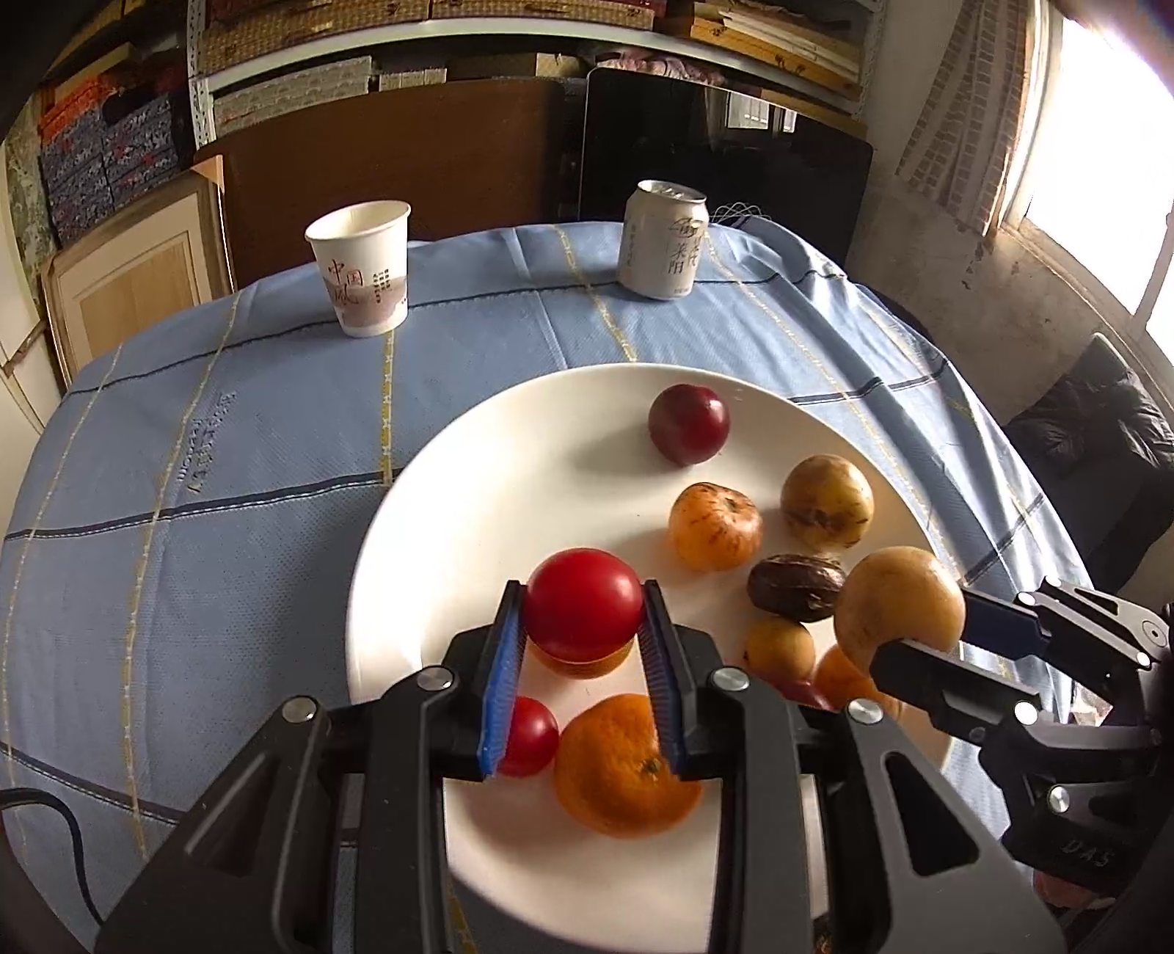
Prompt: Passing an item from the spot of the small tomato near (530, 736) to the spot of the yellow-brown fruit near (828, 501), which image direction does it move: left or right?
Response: right

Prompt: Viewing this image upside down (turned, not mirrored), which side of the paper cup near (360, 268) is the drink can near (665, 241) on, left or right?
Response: left

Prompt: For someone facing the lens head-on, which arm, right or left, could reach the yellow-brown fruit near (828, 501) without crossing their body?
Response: left

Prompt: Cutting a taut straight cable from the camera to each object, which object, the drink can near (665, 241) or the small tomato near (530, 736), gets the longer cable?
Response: the drink can

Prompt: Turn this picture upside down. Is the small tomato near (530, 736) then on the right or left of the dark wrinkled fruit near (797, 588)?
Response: right

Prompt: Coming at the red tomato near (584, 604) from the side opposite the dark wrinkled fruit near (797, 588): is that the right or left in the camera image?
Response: left

